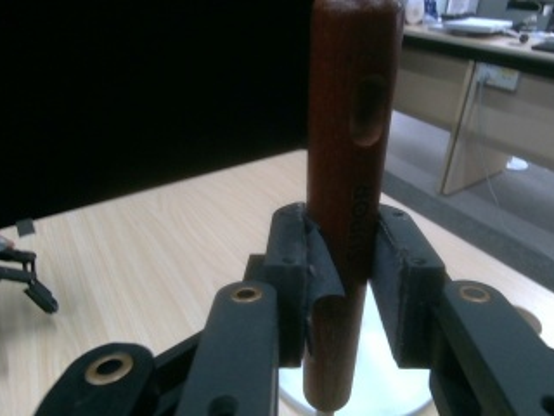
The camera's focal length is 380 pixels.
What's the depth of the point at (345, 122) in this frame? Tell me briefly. Looks like 7.8cm.
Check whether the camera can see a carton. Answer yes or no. no
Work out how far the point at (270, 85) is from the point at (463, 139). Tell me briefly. 108.9cm
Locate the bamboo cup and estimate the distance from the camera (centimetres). I don't see the bamboo cup anywhere in the frame.
